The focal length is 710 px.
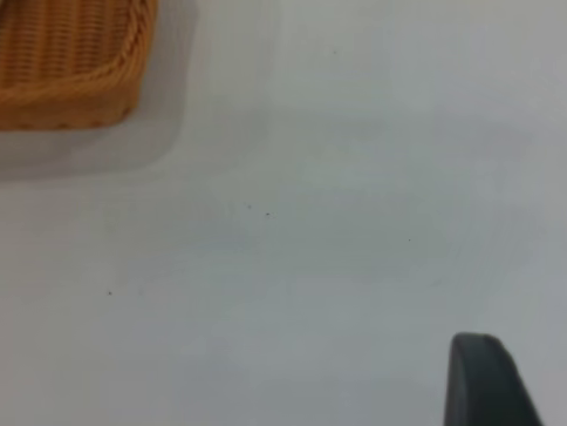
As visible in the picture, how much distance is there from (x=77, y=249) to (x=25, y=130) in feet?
0.312

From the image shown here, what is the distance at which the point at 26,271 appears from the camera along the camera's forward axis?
0.441 m

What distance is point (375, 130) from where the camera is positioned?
479 mm

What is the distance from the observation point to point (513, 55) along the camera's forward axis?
502 mm

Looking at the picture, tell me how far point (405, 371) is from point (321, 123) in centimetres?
17.3

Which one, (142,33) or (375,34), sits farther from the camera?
(375,34)

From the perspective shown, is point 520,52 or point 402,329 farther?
point 520,52

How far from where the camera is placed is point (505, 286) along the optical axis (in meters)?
0.431

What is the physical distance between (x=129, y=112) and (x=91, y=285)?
0.122 meters

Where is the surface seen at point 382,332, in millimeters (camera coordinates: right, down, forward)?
(58, 71, 421)

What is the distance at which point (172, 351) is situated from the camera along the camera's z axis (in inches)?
16.47

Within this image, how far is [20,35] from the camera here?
508 mm

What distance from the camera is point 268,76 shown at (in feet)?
1.637

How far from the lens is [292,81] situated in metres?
0.497

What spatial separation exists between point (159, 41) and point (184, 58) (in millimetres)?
23

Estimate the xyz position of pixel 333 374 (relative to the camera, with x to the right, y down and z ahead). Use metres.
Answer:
(0.029, 0.093, 0.411)

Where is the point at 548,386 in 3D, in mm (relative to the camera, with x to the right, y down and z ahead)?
(150, 98, 406)

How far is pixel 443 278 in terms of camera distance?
1.423 ft

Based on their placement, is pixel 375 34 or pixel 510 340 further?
pixel 375 34

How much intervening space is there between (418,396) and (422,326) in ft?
0.132

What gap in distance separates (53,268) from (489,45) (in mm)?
331
